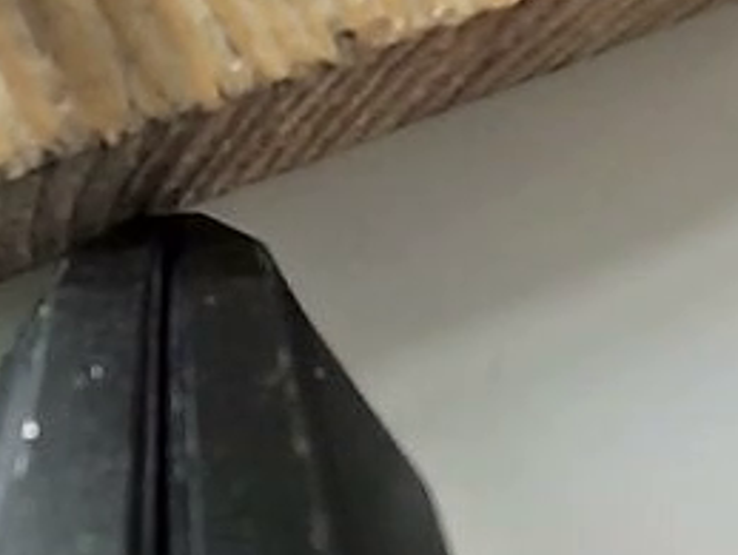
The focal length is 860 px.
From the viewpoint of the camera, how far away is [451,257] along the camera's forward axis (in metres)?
0.102

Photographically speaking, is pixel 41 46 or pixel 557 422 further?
pixel 557 422

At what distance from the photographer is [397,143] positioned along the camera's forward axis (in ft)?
0.339

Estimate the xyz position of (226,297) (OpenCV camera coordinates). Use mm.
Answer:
(-13, 2, 77)

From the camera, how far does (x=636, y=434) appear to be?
103mm

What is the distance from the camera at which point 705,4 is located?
0.117m

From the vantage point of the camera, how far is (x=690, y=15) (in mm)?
119

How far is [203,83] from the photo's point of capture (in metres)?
0.072

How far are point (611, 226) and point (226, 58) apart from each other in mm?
55

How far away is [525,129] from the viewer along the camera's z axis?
0.109 meters

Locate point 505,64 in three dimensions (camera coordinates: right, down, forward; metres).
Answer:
(0.015, -0.024, 0.100)

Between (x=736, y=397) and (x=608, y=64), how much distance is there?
1.64 inches

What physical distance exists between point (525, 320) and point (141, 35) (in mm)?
54

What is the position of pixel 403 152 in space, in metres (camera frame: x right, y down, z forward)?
(0.004, -0.015, 0.103)

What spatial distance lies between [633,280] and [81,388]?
68 millimetres

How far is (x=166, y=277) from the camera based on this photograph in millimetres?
79

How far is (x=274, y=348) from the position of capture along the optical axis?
0.234ft

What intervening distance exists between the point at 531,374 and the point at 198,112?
5.0 centimetres

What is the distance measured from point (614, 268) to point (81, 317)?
6.3cm
